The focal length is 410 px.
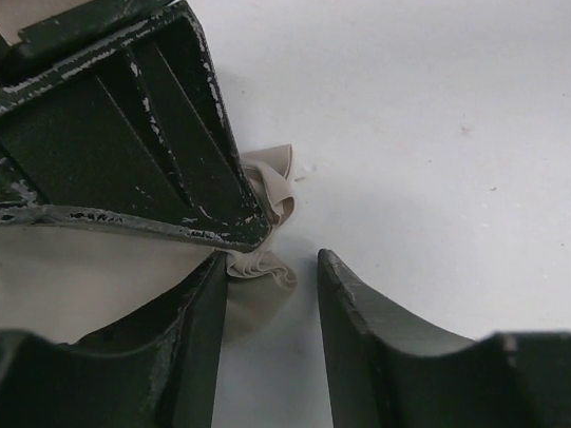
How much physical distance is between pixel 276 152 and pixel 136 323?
98mm

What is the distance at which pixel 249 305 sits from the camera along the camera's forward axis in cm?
15.6

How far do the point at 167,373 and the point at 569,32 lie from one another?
18.3cm

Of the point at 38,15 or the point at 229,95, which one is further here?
the point at 229,95

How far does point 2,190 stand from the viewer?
0.259 feet

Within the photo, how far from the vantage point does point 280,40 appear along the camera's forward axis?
17.9 centimetres

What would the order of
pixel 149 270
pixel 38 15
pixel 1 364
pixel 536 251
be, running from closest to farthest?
pixel 1 364 → pixel 38 15 → pixel 536 251 → pixel 149 270

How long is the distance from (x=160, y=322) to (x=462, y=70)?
14.6cm

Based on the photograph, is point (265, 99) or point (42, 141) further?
point (265, 99)

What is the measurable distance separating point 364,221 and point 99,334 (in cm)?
10.5

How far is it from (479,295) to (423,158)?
0.053 m

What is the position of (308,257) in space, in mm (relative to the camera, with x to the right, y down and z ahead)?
(9, 17, 157)

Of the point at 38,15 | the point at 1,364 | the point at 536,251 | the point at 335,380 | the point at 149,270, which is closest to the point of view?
the point at 1,364

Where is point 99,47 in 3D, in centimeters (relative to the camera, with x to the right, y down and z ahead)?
(-4.0, -3.6, 8.8)

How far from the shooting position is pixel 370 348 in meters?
0.067

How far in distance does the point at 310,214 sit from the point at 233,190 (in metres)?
0.038

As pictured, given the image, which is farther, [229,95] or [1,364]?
[229,95]

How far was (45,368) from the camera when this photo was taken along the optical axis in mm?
38

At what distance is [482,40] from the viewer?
0.163 m

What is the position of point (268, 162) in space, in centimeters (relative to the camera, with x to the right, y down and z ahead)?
(-0.7, -2.0, 16.5)

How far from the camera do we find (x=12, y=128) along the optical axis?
0.085 m

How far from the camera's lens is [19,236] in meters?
0.181

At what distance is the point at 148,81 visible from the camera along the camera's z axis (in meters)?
0.108
